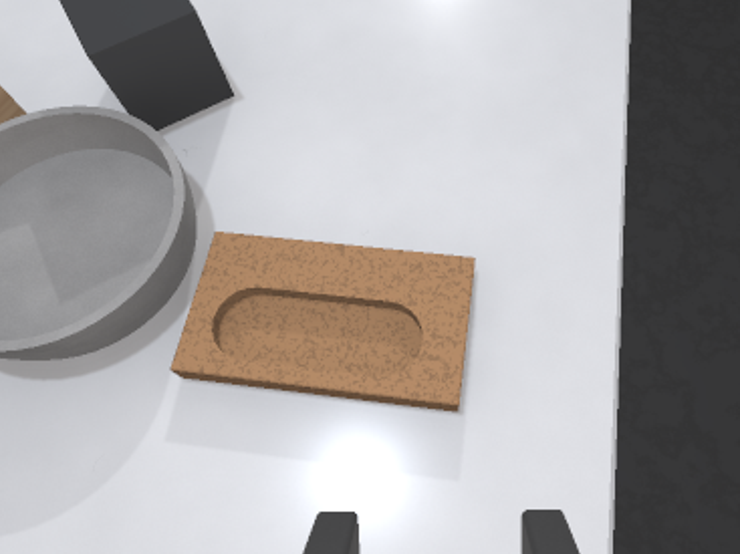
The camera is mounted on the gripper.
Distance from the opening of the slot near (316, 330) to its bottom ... 6 mm
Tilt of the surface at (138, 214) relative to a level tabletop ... 0°
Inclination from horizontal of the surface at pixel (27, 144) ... 81°
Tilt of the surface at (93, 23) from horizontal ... 0°
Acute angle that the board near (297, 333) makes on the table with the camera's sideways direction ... 10°
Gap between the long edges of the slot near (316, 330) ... 27 mm
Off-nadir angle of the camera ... 28°
